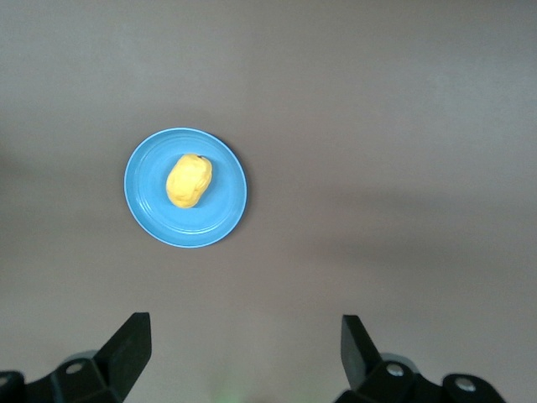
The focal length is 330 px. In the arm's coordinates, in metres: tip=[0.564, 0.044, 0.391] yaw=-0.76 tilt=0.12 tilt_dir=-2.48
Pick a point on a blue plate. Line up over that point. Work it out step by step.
Blue plate: at (200, 226)
Going straight down, the gripper lands at: (266, 183)
Gap right in the image: about -0.114 m
Gap up in the image: about -0.072 m
Image right, in the arm's axes = (cos(yaw), sin(yaw)) = (cos(-0.76), sin(-0.76)) = (0.725, -0.689)
Image up, in the arm's axes = (-sin(yaw), cos(yaw)) = (0.689, 0.725)
Move = gap right * image right + gap up * image up = -0.114 * (0.725, -0.689) + (-0.072) * (0.689, 0.725) = (-0.132, 0.026) m
New position = tip + move = (0.564, 0.044) + (-0.132, 0.026) = (0.432, 0.070) m
Length of the move = sqrt((-0.132)^2 + 0.026^2) = 0.135 m
Lined up already (within 0.02 m)? 0.135 >= 0.02, so no
